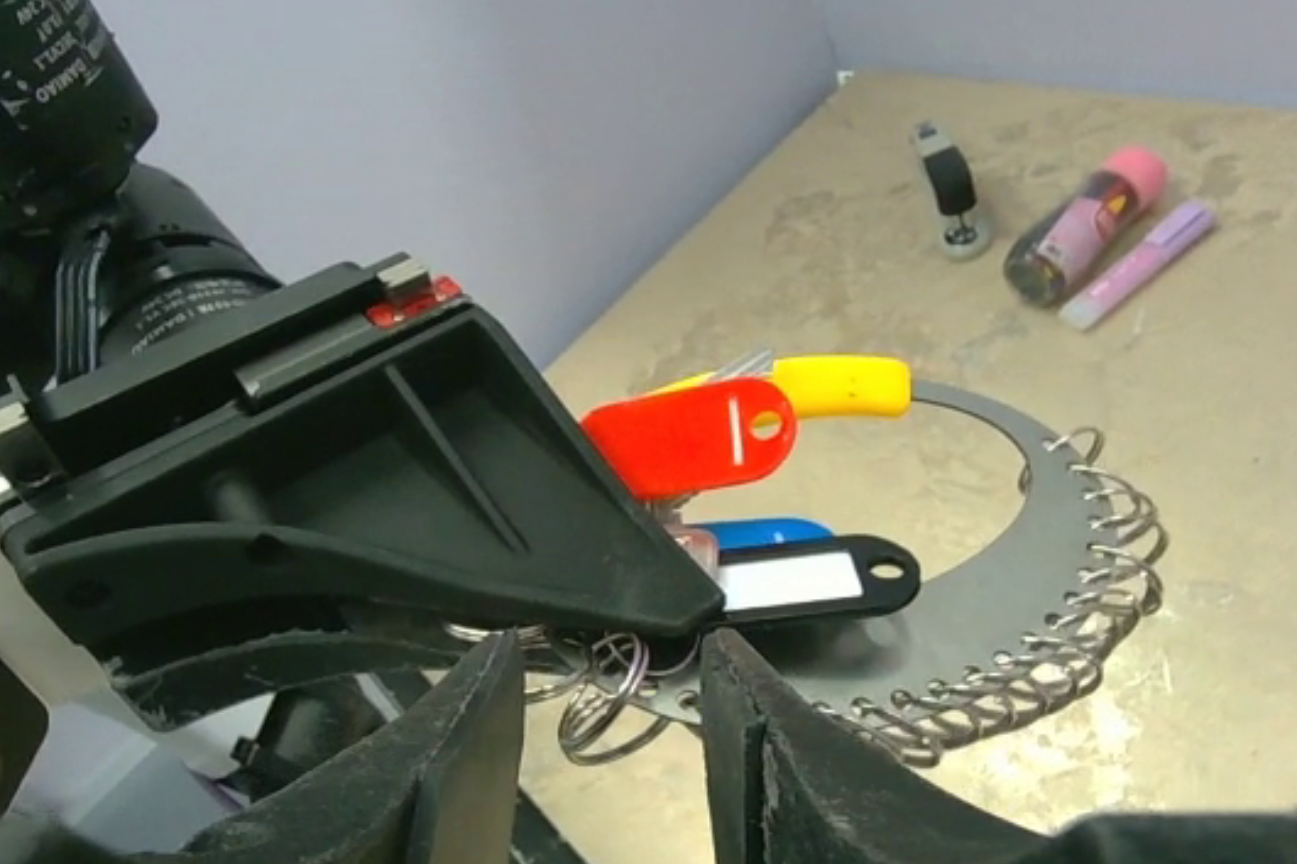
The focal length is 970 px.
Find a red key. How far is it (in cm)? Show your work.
Pixel: (686, 441)
Opposite edges: (607, 458), (796, 418)
Size in pixels = √((796 − 607)² + (458 − 418)²) = 193 px
Real size ≈ 3.7 cm
Distance from the camera = focal length × real size / size in pixels = 970 × 3.7 / 193 = 18.6 cm
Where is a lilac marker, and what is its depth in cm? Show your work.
Pixel: (1192, 219)
Opposite edges: (1070, 324), (1206, 208)
Size in pixels = √((1206 − 1070)² + (324 − 208)²) = 179 px
Real size ≈ 11.8 cm
Distance from the camera = focal length × real size / size in pixels = 970 × 11.8 / 179 = 63.9 cm
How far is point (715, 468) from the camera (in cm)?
18.5
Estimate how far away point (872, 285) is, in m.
0.75
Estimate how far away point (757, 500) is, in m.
0.67
